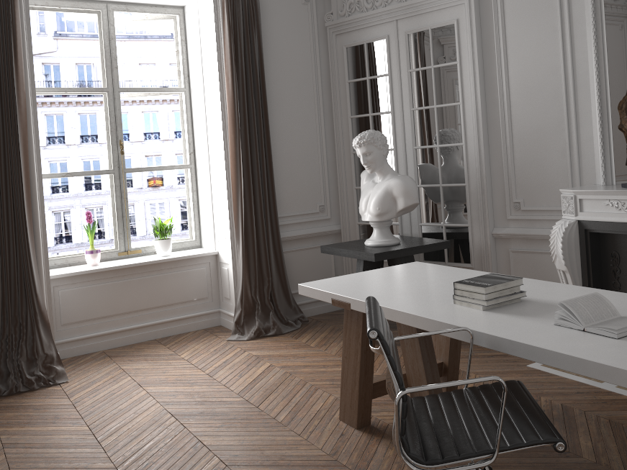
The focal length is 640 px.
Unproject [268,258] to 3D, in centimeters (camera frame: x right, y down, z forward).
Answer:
(-39, 20, 566)

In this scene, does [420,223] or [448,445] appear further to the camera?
[420,223]

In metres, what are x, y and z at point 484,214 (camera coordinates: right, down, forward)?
(1.37, -0.16, 5.07)

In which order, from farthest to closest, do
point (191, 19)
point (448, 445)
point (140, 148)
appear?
point (140, 148)
point (191, 19)
point (448, 445)

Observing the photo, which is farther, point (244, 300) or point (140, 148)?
point (140, 148)

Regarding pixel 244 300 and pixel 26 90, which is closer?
pixel 26 90

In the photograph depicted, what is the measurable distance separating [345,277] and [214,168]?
237cm

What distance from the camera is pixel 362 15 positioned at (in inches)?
220

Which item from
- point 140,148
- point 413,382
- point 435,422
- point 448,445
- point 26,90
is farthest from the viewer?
point 140,148

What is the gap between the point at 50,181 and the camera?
816 cm

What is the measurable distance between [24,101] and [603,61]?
13.5 feet

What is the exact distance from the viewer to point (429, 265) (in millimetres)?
4032

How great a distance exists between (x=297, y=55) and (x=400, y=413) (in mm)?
4450

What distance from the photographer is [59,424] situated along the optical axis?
3965mm

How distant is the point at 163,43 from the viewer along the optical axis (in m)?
8.63

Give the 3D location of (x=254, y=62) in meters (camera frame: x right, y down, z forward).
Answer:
(-0.52, -1.52, 5.51)

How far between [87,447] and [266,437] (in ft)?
3.20

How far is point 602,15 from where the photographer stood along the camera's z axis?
420 cm

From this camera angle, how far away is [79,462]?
11.3 ft

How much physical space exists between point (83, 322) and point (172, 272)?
2.72 feet

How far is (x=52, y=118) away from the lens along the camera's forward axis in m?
8.12

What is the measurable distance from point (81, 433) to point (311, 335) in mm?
2104

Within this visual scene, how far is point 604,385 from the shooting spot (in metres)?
3.85
